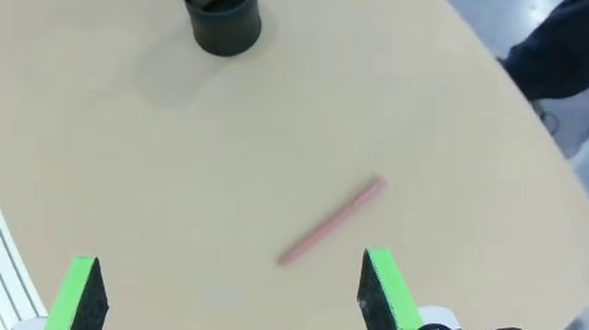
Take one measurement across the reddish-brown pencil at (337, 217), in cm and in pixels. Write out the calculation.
True size ≈ 14.2 cm
Opposite edges: (279, 264), (385, 180)
Size in pixels = √((385 − 279)² + (264 − 180)²) = 135 px
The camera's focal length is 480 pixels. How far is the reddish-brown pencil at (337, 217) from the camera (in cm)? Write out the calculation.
Distance = focal length × true size / size in pixels = 480 × 14.2 / 135 = 50.5 cm
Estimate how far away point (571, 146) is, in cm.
132.2
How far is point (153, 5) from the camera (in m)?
0.588
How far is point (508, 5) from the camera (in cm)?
153.8
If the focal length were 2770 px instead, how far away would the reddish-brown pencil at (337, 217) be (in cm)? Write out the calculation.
Distance = focal length × true size / size in pixels = 2770 × 14.2 / 135 = 291.4 cm
